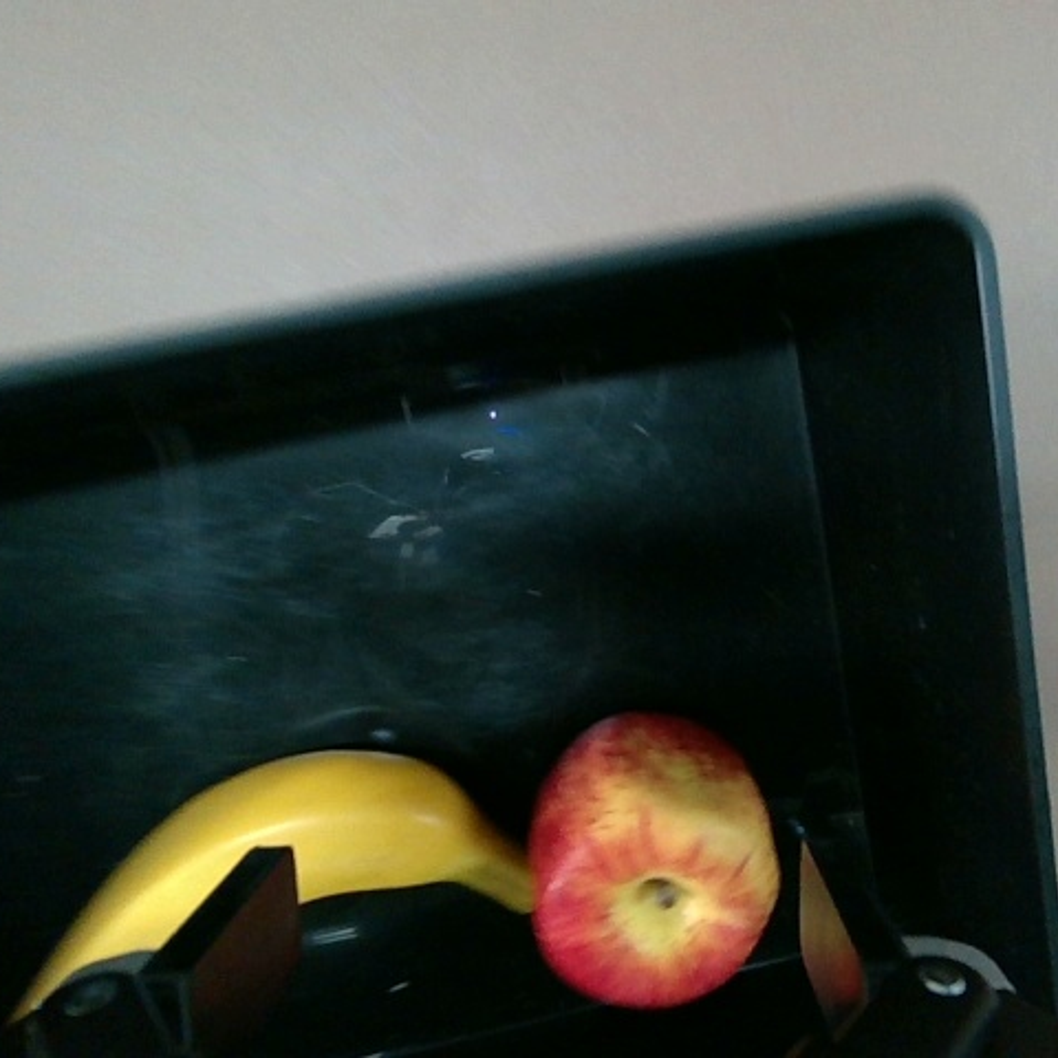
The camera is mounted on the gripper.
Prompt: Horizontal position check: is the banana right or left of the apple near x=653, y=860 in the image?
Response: left

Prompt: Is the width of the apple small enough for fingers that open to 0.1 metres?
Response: yes

